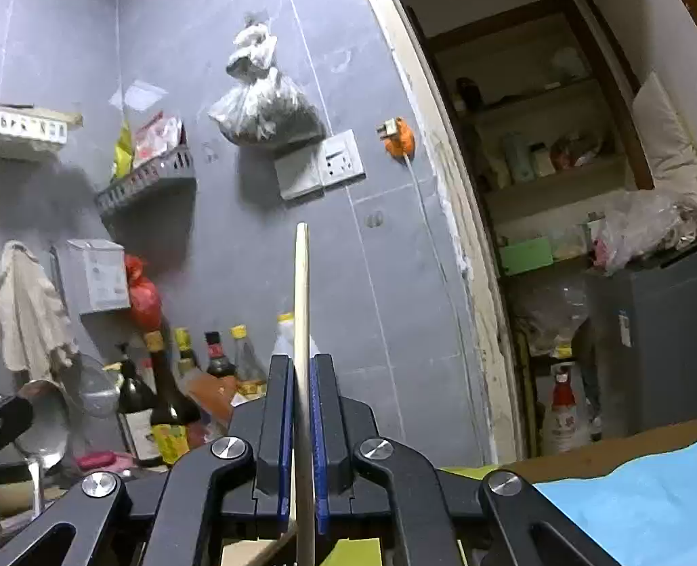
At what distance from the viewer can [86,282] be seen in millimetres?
747

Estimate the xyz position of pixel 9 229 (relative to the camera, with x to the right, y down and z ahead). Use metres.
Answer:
(-0.691, -0.102, 0.643)

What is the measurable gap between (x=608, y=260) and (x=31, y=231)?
1448 millimetres

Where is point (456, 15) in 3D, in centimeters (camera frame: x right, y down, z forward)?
(58.6, -131.7, 172.8)

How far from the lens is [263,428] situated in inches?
3.43

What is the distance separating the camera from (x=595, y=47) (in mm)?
1482

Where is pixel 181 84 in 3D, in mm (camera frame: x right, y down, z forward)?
(-401, -489, 884)

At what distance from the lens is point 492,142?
6.032 ft

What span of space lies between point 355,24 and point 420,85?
0.627ft

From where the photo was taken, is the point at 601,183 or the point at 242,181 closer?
the point at 242,181

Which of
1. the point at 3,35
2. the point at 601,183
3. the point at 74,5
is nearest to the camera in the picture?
the point at 3,35

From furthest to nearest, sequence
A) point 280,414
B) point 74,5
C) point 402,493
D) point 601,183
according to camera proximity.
point 601,183 → point 74,5 → point 280,414 → point 402,493

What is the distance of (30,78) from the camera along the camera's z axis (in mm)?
704

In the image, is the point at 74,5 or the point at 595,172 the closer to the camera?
the point at 74,5

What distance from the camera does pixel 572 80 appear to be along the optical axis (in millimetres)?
1600

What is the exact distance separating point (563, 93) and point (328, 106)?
1536 mm

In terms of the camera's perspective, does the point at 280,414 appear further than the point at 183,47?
No

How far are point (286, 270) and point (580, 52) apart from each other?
1830 mm

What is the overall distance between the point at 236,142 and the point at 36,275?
496mm

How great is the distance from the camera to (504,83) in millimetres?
1788

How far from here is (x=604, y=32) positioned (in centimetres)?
138.3

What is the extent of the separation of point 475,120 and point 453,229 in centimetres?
139.7

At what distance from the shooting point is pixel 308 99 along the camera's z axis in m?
0.76
